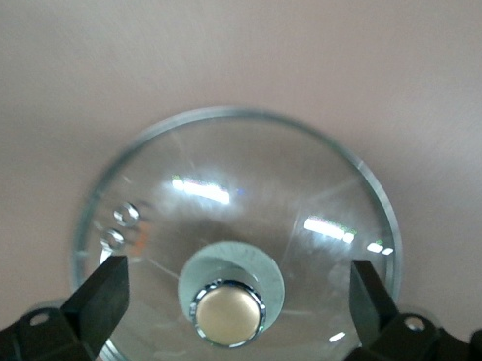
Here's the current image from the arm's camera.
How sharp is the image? Slightly blurry
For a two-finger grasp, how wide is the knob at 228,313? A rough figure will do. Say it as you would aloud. Four centimetres
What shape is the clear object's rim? Round
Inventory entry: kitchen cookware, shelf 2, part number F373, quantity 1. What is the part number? The part number is F373.
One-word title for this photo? Lid
